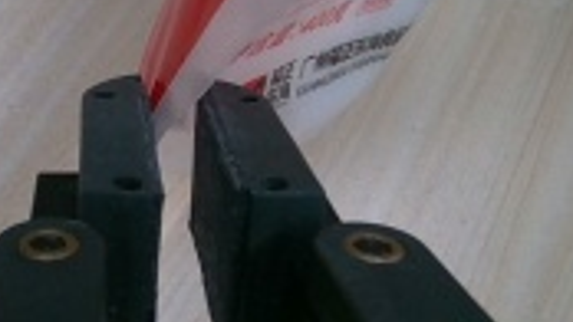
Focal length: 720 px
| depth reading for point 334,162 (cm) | 19.1 |
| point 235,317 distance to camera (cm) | 8.5 |
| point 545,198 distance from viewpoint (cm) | 21.6 |
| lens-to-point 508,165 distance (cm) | 21.5 |
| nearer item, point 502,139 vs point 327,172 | point 327,172 |
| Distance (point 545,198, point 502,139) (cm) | 1.9 |
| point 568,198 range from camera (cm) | 21.9 |
